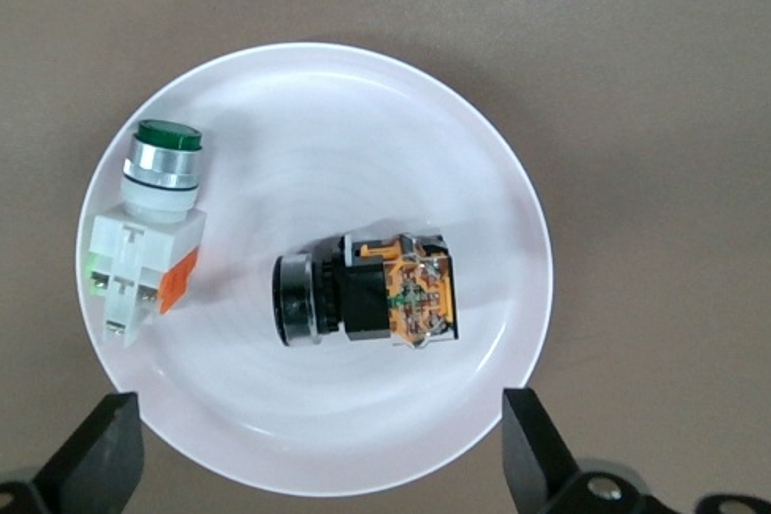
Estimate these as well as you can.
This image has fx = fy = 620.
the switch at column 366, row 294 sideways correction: 1.3cm right.
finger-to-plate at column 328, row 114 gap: 11.1cm.
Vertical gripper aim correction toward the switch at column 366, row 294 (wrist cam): Up.
